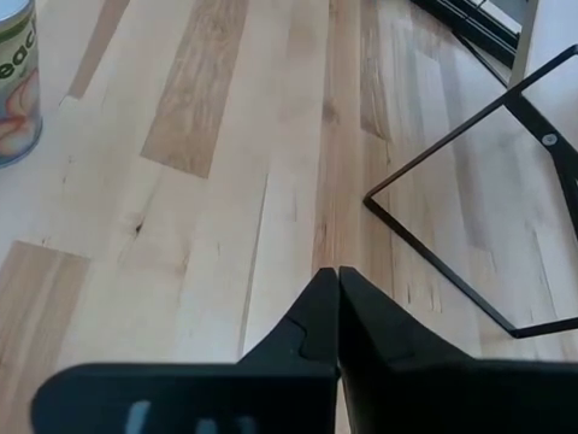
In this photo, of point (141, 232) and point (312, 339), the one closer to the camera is point (312, 339).
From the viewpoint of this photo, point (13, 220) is 8.2 inches away.
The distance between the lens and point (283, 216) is 11.6 inches.
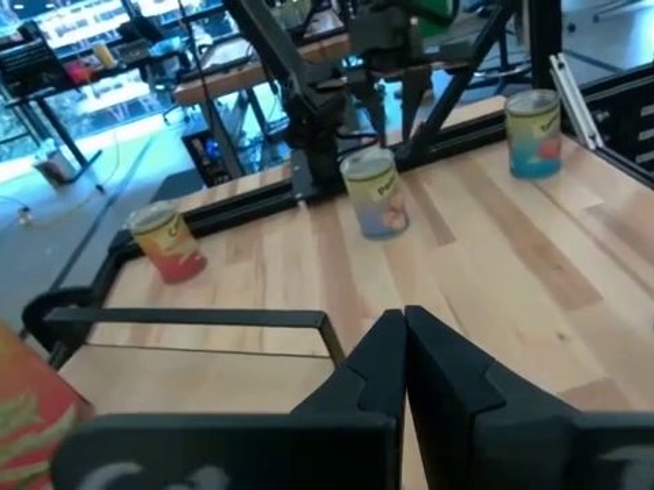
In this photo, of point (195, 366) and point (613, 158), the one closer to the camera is point (195, 366).
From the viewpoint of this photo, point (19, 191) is 171.8 inches away.
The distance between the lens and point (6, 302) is 106.1 inches.
